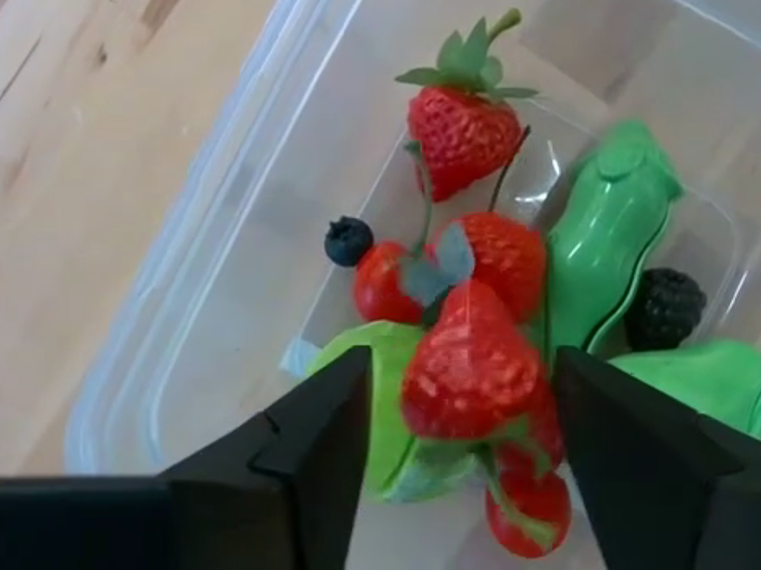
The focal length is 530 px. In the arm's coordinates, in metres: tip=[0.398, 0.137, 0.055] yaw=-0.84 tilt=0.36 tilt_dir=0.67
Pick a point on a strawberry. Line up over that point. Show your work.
Strawberry: pixel (470, 367)
Spot straight below the gripper: (475, 373)
Error right in the picture ≈ -0.002 m
Error up in the picture ≈ 0.003 m
Picture right, in the arm's axes = (cos(yaw), sin(yaw)) = (cos(-0.84), sin(-0.84)) = (0.667, -0.745)
Picture up, in the arm's axes = (-sin(yaw), cos(yaw)) = (0.745, 0.667)
Move = error right * picture right + error up * picture up = -0.002 * (0.667, -0.745) + 0.003 * (0.745, 0.667) = (0.001, 0.003) m
Goal = tip + move = (0.398, 0.137) + (0.001, 0.003) = (0.399, 0.140) m
Length of the move = sqrt(0.001^2 + 0.003^2) = 0.003 m
Lined up already (within 0.02 m)? 0.003 < 0.02, so yes
